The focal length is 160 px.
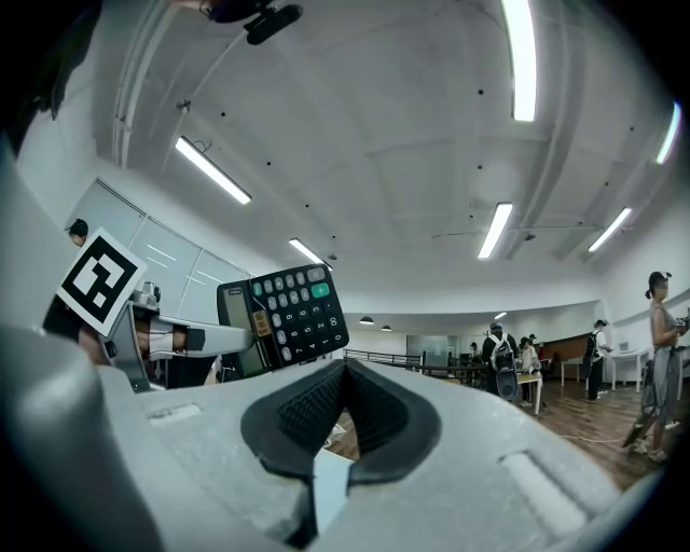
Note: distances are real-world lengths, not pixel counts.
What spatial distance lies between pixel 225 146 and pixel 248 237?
184.6 cm

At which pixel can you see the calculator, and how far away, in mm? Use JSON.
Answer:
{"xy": [286, 320], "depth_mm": 192}

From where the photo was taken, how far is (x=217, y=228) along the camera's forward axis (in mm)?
2526

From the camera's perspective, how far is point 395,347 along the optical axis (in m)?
6.34

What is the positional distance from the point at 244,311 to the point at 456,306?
4080 mm

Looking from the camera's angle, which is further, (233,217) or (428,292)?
(428,292)

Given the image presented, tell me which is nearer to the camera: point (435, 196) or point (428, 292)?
point (435, 196)

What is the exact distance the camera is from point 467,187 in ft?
6.74

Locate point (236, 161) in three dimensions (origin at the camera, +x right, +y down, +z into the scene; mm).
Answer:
(-1894, -2013, 2093)

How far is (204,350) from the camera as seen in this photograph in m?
0.12

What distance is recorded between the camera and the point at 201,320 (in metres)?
2.18

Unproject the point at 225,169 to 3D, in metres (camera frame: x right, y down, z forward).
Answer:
(-2.209, -1.984, 2.209)

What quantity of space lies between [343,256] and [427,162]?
3.06m

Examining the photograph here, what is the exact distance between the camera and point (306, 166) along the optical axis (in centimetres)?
225.8

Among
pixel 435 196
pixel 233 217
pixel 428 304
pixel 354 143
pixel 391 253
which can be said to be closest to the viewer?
pixel 354 143

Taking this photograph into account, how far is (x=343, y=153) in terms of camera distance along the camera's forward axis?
2.03m

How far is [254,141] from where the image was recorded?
1.83 meters

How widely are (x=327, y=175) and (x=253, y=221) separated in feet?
6.60
